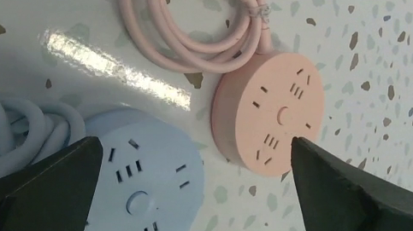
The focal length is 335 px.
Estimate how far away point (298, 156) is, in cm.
13.5
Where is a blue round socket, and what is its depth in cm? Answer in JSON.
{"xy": [140, 201], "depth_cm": 19.4}
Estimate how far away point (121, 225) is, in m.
0.19
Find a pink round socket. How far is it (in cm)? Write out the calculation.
Location: (269, 105)
Edges: (260, 174), (274, 52)
Size in the image = √((274 − 260)² + (174 − 52)²) = 123 px
Actual size ≈ 9.3 cm
Depth = focal length × actual size ÷ size in the image = 335 × 9.3 ÷ 123 = 25.3 cm
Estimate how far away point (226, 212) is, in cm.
28.0
